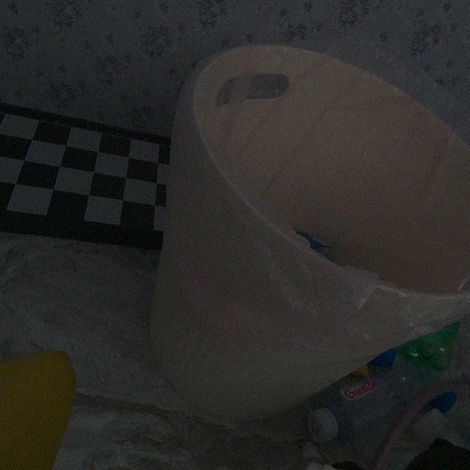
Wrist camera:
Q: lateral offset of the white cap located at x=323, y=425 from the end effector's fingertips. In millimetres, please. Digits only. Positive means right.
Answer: 48
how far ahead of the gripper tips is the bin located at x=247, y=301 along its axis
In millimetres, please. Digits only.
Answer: 127
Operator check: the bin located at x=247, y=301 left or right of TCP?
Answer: left
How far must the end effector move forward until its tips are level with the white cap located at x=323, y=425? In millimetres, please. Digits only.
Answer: 225
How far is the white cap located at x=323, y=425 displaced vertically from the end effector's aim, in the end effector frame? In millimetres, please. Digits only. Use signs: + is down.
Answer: 307
